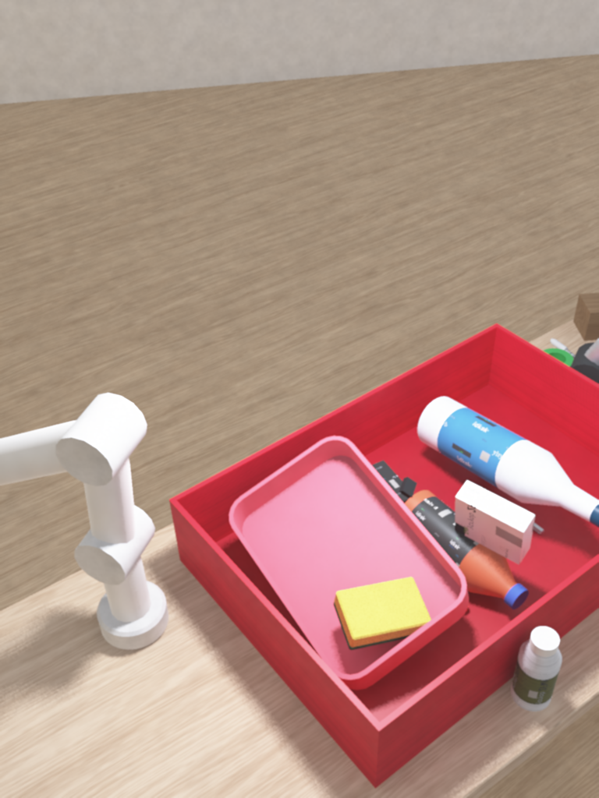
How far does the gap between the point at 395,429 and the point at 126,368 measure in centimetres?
142.7

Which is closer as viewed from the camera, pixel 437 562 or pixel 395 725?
pixel 395 725

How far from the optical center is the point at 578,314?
155.7 centimetres

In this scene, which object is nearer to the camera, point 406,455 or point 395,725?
point 395,725

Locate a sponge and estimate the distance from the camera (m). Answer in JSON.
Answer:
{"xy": [381, 612], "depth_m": 1.019}

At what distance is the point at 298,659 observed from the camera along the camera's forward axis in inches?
38.24

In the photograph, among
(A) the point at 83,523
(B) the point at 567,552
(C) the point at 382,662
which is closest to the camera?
(C) the point at 382,662

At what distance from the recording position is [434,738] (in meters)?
0.98

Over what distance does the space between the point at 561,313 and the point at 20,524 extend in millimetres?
1723

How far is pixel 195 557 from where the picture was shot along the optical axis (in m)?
1.13

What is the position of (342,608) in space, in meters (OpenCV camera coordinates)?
(0.050, 0.243, 1.018)

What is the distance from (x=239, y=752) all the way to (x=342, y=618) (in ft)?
0.61

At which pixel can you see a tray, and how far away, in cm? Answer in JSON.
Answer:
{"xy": [344, 545], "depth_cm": 112.6}

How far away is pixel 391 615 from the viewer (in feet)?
3.34

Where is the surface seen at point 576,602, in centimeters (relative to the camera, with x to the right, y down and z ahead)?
(33.0, 24.2, 104.6)

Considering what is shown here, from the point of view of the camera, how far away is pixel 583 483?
127.5cm

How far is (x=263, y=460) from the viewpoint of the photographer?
46.52 inches

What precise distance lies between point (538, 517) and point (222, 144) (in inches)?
115.02

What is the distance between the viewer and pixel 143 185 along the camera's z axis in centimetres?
350.8
